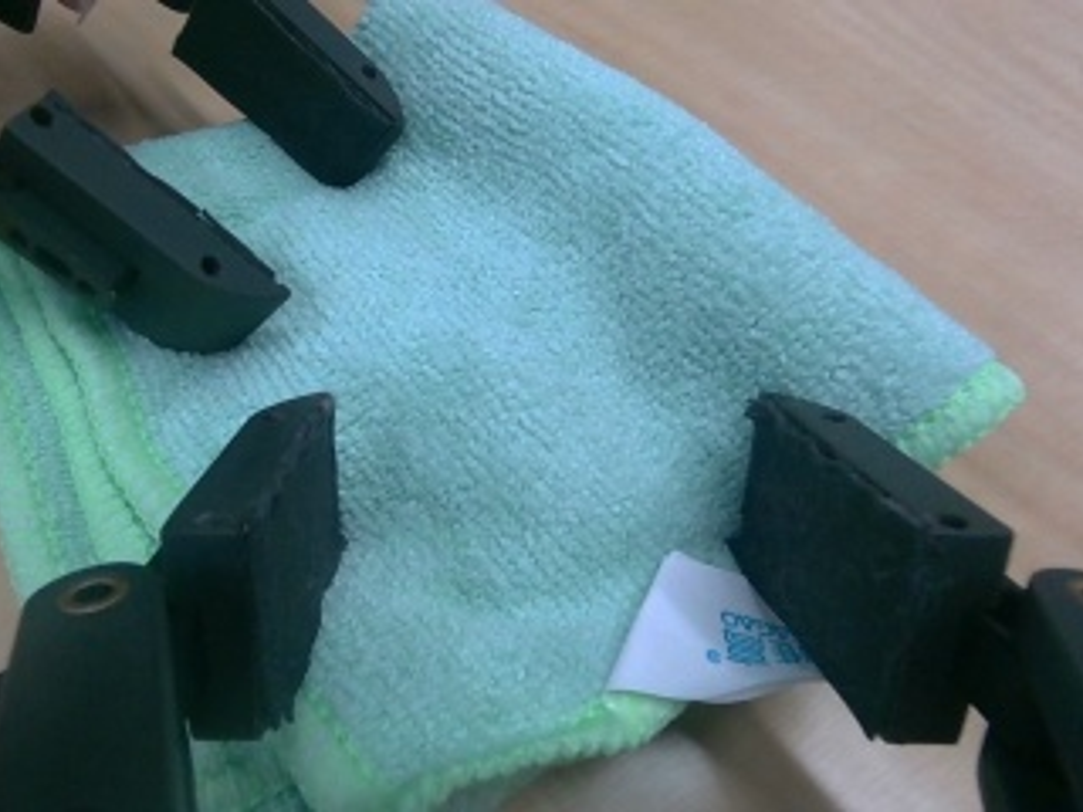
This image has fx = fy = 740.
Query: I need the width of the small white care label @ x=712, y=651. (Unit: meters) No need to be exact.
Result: ~0.02 m.
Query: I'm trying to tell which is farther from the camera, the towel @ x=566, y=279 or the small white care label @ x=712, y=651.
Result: The towel.
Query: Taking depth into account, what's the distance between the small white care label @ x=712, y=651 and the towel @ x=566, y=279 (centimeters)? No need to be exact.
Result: ~6 cm.
